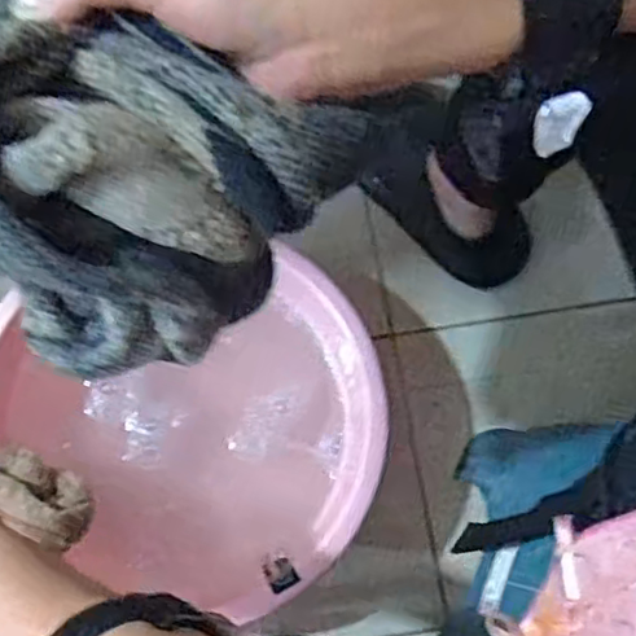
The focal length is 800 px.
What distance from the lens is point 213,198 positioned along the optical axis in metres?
0.29

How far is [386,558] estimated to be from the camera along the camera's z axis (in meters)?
0.78

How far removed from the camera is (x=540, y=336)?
85.6cm

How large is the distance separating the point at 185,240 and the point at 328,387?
0.46m

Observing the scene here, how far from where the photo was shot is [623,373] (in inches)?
32.83

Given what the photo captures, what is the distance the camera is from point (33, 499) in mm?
582

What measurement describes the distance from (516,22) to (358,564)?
58.0cm

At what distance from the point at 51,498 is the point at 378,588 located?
340mm

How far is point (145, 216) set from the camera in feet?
0.92

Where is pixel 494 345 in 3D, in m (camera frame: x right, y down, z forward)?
(0.182, 0.032, 0.856)

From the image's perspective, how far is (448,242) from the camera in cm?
84.6

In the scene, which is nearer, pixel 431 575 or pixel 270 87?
pixel 270 87

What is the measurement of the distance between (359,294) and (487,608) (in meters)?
0.38

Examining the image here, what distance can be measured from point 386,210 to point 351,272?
0.07 metres

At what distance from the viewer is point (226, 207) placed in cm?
29.4

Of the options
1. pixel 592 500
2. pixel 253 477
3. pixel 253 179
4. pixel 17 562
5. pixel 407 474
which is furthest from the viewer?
pixel 407 474

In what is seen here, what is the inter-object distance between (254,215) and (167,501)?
0.46 metres

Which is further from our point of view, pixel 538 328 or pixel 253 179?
pixel 538 328

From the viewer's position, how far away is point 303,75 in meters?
0.31

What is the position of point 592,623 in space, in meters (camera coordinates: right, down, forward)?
(0.090, 0.101, 0.261)

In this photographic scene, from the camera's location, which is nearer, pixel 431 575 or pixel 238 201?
pixel 238 201

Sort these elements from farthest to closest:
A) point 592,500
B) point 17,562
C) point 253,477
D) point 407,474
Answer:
1. point 407,474
2. point 253,477
3. point 592,500
4. point 17,562

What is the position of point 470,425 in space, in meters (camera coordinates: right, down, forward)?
(0.156, 0.113, 0.830)
